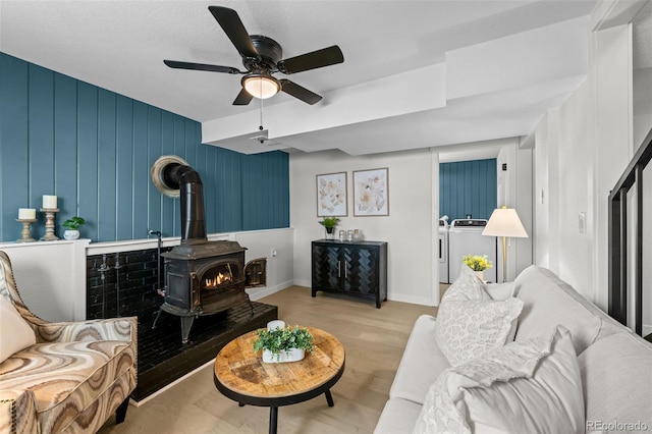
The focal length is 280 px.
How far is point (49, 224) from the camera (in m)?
2.182
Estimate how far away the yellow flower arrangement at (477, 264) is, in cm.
278.3
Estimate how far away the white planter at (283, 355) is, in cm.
152.3
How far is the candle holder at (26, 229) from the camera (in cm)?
207.0
